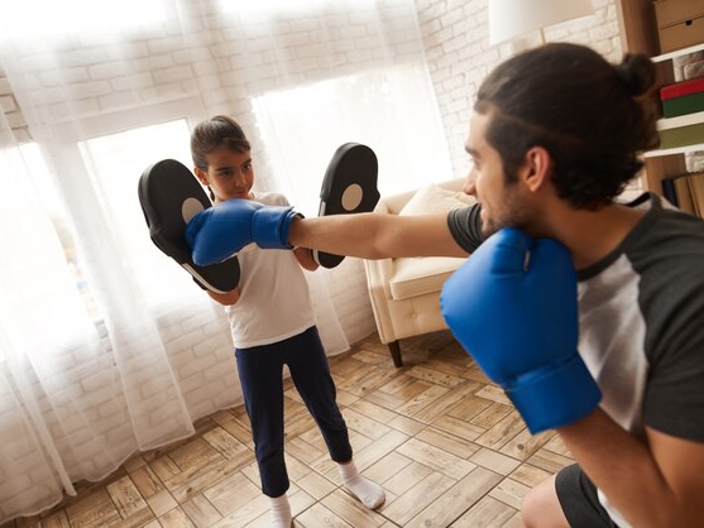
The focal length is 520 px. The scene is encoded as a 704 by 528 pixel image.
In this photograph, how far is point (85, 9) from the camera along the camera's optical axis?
229 cm

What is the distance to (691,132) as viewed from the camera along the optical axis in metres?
2.22

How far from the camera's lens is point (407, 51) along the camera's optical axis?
11.1 ft

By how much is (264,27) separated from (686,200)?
89.7 inches

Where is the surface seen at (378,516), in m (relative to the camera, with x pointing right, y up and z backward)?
(0.09, -0.83, -1.69)

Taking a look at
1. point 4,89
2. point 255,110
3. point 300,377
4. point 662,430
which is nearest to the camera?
point 662,430

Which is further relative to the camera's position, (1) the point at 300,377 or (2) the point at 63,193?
(2) the point at 63,193

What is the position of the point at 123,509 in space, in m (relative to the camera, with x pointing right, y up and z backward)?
(-0.93, -1.00, -2.09)

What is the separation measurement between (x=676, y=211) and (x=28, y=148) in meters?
2.36

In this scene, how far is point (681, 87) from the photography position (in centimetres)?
219

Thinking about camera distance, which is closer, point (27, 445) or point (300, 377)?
point (300, 377)

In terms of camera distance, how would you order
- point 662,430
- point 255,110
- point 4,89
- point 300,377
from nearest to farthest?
point 662,430 → point 300,377 → point 4,89 → point 255,110

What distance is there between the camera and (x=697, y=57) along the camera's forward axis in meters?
2.38

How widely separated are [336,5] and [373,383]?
218 centimetres

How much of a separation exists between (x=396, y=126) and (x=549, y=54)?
2.69 metres

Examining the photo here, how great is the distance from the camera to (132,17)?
7.91ft

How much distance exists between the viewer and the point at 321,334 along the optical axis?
299cm

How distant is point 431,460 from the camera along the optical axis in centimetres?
192

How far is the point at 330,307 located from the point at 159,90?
145 centimetres

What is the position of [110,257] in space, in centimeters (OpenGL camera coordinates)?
(-110, 3, -232)

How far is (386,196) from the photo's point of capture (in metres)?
3.16

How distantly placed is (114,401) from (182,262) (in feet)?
4.86

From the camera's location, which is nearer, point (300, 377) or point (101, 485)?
point (300, 377)
